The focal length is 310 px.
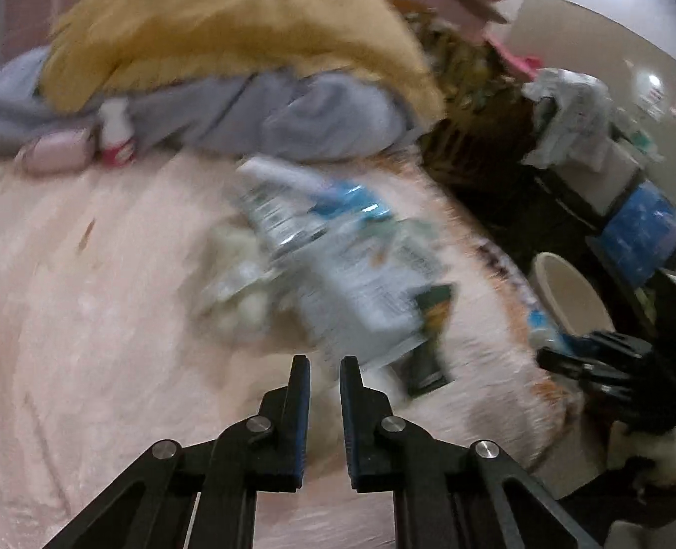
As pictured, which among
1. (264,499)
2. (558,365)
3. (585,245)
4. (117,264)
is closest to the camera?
(264,499)

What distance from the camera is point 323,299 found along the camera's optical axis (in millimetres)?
226

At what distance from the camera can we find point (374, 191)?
43.6 cm

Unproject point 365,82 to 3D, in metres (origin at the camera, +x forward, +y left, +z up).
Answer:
(0.388, -0.043, 0.283)

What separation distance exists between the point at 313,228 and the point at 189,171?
0.719 ft

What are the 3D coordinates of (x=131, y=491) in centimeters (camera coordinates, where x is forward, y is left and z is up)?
(4.4, 4.7, -4.9)

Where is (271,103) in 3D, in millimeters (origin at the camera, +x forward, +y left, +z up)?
(362, 86, 233)

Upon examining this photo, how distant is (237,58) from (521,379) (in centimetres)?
54.1

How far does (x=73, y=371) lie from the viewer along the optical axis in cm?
16.9

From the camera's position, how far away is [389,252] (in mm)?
258

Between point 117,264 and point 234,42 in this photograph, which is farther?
point 234,42

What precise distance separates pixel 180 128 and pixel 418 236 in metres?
0.358

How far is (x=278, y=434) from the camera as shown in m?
0.075

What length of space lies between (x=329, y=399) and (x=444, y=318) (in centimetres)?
11.1

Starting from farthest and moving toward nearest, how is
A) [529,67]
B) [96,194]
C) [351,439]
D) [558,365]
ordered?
1. [529,67]
2. [96,194]
3. [558,365]
4. [351,439]

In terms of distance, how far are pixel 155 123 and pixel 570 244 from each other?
1.552 metres

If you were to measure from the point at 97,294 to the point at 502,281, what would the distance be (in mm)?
472

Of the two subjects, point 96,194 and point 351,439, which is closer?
point 351,439

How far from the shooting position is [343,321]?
0.216 meters

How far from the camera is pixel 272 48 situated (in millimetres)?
348

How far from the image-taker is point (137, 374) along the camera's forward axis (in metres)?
0.190

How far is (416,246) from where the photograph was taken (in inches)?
10.63

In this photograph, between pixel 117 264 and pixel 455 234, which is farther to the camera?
pixel 455 234
